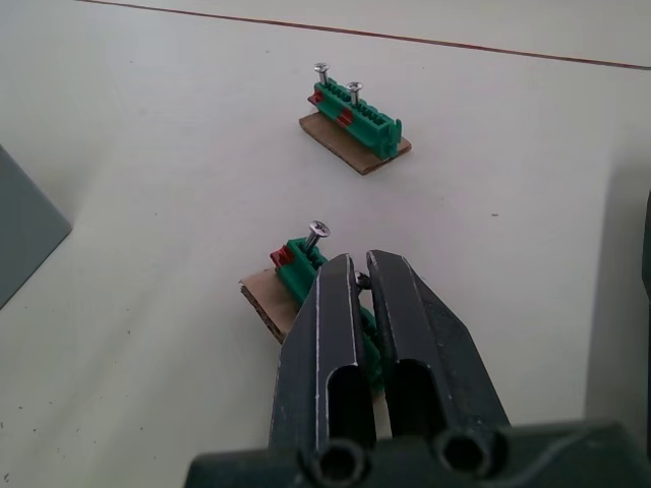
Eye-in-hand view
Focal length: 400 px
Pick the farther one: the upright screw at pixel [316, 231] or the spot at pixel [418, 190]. The spot at pixel [418, 190]
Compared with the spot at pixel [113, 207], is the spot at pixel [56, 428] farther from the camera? No
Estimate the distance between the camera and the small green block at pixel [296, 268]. Approximately 11.3 cm
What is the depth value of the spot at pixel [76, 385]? Approximately 10.7 cm
